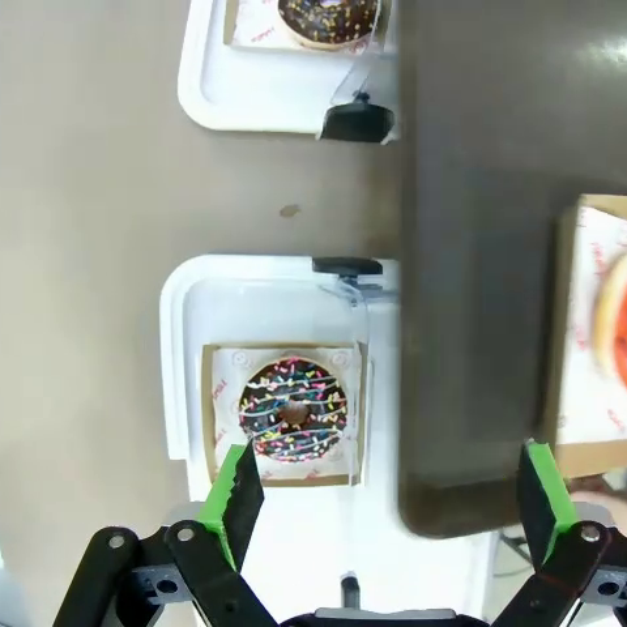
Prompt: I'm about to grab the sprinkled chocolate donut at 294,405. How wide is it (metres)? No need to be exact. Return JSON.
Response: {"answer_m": 0.09}

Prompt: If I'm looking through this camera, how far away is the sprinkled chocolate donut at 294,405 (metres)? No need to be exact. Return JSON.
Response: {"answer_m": 0.39}

